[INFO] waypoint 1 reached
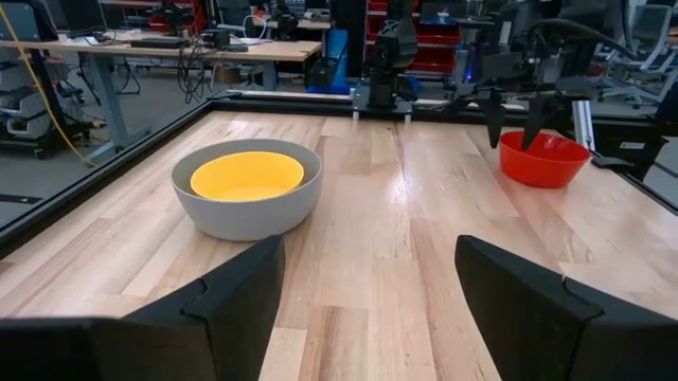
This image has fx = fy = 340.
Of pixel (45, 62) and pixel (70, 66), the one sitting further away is pixel (70, 66).
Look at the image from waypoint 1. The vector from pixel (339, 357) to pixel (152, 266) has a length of 19 centimetres.
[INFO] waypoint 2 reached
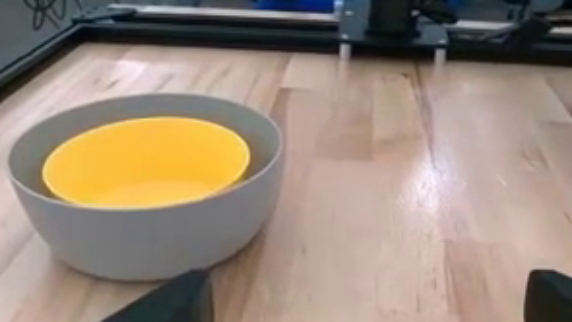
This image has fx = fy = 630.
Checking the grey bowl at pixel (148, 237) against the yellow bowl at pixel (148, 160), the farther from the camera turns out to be the yellow bowl.
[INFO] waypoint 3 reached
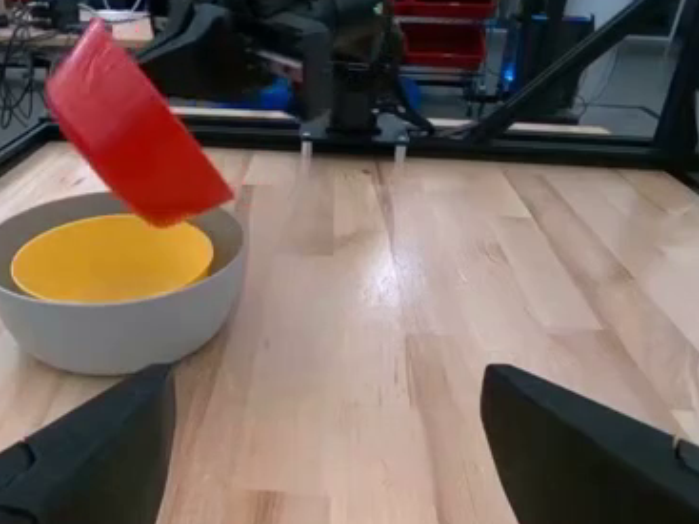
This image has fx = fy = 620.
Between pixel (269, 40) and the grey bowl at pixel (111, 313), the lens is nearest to the grey bowl at pixel (111, 313).
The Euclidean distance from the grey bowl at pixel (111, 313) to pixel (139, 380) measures 22 centimetres.
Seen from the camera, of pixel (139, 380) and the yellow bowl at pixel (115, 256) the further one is the yellow bowl at pixel (115, 256).
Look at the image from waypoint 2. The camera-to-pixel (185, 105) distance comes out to 44 centimetres.
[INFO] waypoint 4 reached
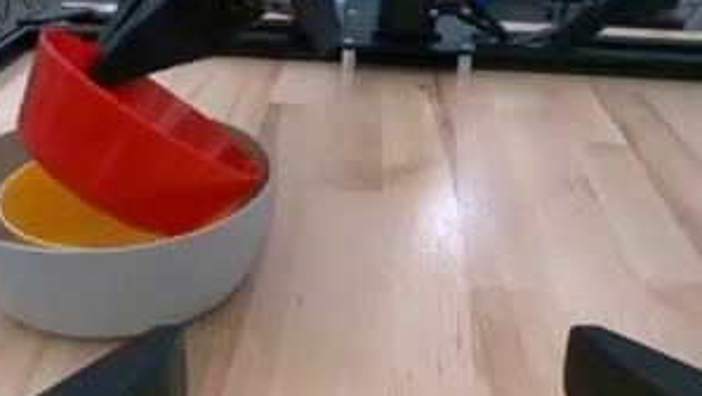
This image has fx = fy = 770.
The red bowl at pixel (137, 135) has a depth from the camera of 32 centimetres.
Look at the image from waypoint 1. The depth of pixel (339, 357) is 24 centimetres.
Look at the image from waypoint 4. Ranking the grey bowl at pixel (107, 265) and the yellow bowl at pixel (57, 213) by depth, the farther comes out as the yellow bowl.
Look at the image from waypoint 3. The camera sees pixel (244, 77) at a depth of 39 centimetres.
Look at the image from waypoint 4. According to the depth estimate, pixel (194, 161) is 33 centimetres from the camera.
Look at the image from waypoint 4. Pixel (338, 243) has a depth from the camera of 43 centimetres.
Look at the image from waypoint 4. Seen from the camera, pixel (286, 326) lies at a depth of 36 centimetres.
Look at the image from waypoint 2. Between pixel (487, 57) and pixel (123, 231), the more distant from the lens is pixel (487, 57).
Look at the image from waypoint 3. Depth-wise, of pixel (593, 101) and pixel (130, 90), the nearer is pixel (130, 90).
